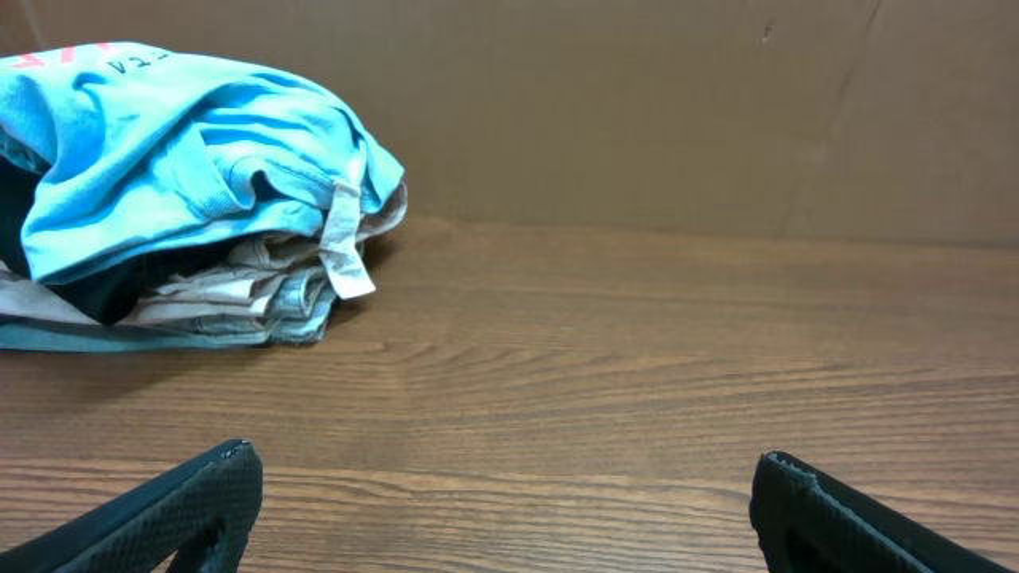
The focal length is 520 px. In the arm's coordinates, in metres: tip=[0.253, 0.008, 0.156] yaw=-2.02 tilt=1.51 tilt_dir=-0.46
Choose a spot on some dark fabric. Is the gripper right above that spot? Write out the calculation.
Dark fabric: pixel (104, 295)
Spot straight below the gripper: below the picture
Gap right in the picture ~ -0.223 m
Gap up in the picture ~ 0.183 m
Picture right, in the arm's axes = (cos(yaw), sin(yaw)) = (cos(-2.02), sin(-2.02)) = (-0.434, -0.901)
Picture up, in the arm's axes = (-sin(yaw), cos(yaw)) = (0.901, -0.434)
Move = gap right * picture right + gap up * picture up = -0.223 * (-0.434, -0.901) + 0.183 * (0.901, -0.434) = (0.262, 0.122) m
Goal = tip + move = (0.253, 0.008) + (0.262, 0.122) = (0.515, 0.130) m
Length of the move = sqrt(0.262**2 + 0.122**2) = 0.289 m
Lined up (within 0.02 m)? 0.289 >= 0.02, so no
